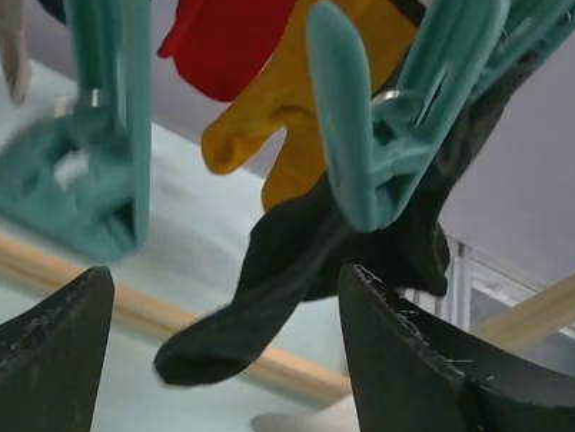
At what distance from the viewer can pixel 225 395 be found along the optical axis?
506 mm

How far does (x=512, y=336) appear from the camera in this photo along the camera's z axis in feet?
1.31

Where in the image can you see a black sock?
[298, 282]

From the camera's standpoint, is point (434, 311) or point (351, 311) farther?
point (434, 311)

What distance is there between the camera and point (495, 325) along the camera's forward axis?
416mm

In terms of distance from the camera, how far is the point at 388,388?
0.11 m

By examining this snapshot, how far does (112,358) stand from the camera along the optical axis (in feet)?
1.56

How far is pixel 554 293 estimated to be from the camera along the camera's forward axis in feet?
1.24

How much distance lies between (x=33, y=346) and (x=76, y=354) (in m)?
0.03

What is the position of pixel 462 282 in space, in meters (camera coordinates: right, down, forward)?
(0.212, 0.081, 0.710)

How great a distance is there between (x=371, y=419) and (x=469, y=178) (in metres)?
0.58

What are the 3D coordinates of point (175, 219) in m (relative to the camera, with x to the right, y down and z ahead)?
(-0.118, 0.003, 0.571)

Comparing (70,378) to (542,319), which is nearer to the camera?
(70,378)

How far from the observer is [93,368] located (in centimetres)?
12.6

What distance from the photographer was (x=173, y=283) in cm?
53.0

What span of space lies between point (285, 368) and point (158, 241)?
17.4cm

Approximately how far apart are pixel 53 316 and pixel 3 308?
40.6 cm

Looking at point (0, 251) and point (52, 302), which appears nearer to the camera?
point (52, 302)
